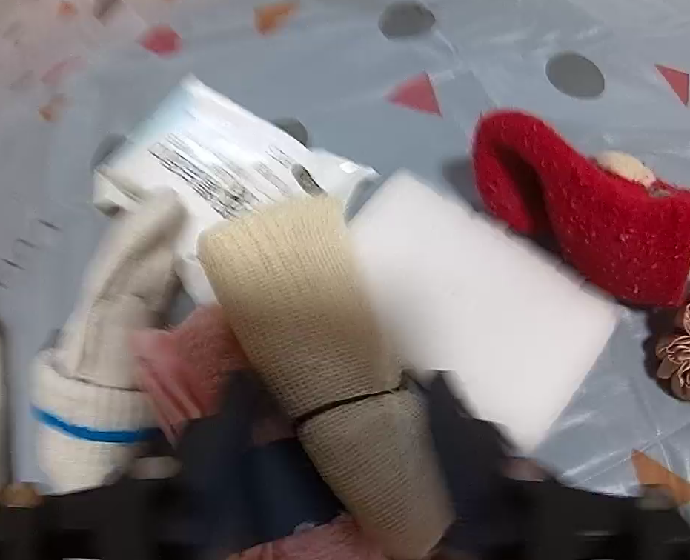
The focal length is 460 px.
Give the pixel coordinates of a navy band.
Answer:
(291,490)

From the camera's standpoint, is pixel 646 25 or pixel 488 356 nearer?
pixel 488 356

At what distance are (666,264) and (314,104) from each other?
17.0 cm

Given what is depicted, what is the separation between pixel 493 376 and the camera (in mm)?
135

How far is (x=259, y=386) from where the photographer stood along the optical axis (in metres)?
0.116

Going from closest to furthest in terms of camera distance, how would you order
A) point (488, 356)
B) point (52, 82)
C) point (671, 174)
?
point (488, 356) < point (671, 174) < point (52, 82)

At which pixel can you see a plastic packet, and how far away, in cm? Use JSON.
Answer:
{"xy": [230, 165], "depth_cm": 17.4}

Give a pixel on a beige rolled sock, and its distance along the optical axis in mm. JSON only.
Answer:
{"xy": [319, 328], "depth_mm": 119}

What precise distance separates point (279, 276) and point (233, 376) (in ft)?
0.095

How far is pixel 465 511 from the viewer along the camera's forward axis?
7.4 centimetres

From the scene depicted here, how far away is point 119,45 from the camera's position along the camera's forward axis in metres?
0.270

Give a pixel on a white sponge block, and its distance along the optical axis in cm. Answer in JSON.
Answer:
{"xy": [474, 298], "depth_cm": 14.3}

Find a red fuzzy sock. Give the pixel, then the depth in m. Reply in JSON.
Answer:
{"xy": [593, 210], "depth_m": 0.128}

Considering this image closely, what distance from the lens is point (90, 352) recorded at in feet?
0.452

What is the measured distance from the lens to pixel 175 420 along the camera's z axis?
0.130m

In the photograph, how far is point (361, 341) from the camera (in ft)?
0.401

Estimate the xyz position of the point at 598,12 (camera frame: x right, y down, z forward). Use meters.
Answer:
(0.151, -0.155, 0.204)

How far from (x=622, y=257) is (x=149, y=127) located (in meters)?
0.197

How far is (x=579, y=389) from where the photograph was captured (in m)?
0.141

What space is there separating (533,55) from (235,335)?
0.650 feet

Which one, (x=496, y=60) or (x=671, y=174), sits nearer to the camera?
(x=671, y=174)

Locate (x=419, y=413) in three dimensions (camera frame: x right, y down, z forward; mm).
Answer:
(20, 36, 117)
